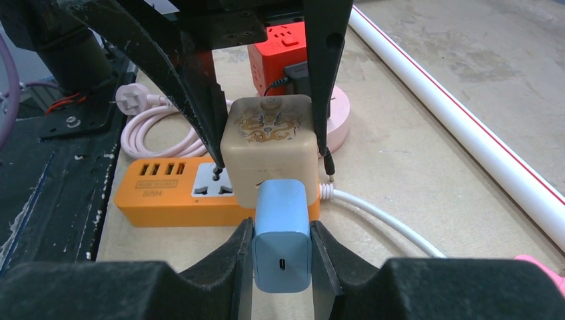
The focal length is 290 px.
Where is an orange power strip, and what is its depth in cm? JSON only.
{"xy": [158, 203], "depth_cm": 21.5}
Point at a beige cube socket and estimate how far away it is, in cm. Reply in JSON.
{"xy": [269, 145], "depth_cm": 16.1}
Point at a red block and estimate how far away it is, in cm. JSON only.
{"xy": [279, 53], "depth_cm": 24.1}
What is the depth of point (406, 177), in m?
0.256
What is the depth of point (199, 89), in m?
0.157
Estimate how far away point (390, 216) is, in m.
0.219
